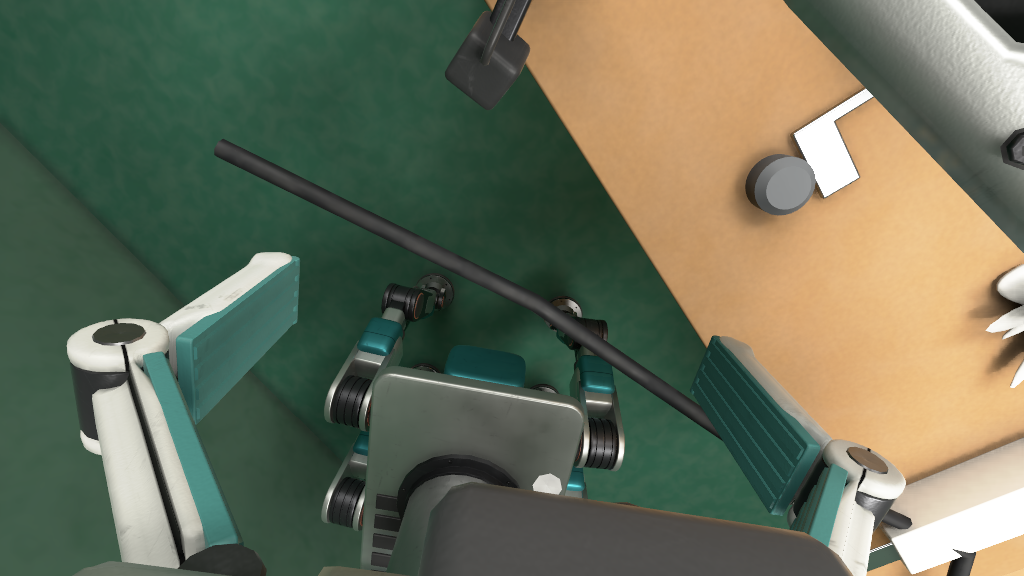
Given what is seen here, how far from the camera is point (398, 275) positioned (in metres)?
1.212

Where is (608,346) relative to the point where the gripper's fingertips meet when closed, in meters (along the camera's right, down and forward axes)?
(0.086, 0.037, 0.253)

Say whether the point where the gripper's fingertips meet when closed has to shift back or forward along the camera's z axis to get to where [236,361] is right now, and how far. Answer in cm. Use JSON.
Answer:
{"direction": "back", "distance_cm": 4.3}

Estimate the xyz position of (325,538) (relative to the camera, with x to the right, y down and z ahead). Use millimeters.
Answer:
(-481, 646, 1254)

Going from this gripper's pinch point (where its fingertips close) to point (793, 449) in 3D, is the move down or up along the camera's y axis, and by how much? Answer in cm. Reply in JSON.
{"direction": "down", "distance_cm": 2.8}

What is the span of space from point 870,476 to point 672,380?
123.7cm

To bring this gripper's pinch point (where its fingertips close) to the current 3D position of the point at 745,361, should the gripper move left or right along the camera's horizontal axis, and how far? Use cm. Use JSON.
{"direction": "right", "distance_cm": 7.7}

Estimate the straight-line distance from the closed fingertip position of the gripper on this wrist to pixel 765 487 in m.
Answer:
0.091

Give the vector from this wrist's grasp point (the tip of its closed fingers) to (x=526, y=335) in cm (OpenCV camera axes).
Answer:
(3.9, 10.9, 108.4)

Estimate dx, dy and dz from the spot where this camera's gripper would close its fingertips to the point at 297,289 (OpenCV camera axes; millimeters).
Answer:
(-70, -13, -10)

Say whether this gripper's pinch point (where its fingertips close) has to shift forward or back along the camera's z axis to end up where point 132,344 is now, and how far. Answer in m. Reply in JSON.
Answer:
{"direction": "back", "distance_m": 0.072}

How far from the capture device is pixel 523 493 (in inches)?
1.40

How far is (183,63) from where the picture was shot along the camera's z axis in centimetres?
105.3

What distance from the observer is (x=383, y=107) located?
106.6 cm

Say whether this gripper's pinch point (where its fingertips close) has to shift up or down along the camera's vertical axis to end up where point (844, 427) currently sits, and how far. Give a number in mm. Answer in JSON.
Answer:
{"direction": "down", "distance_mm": 119}

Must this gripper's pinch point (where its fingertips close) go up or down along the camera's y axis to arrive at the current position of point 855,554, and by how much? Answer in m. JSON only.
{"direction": "down", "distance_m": 0.040}

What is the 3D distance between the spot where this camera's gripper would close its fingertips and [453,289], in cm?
104.1

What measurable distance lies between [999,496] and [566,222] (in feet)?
2.766

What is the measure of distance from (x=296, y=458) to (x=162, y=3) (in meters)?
1.104

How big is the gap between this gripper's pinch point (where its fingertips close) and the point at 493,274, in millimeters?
240
